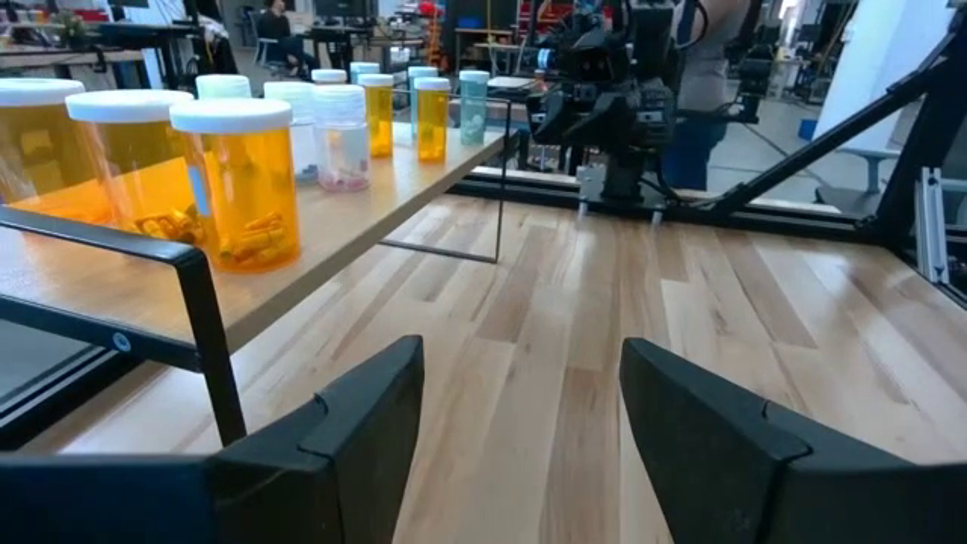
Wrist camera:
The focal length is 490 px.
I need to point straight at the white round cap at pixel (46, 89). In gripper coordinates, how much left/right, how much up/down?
20.4 cm to the left, 5.9 cm up

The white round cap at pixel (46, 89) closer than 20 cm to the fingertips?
No

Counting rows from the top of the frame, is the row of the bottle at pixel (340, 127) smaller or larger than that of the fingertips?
Smaller

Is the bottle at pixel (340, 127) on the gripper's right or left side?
Left

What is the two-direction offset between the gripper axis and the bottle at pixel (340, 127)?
9.4 cm to the left, 4.0 cm up

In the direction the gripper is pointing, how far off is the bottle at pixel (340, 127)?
19.2 cm

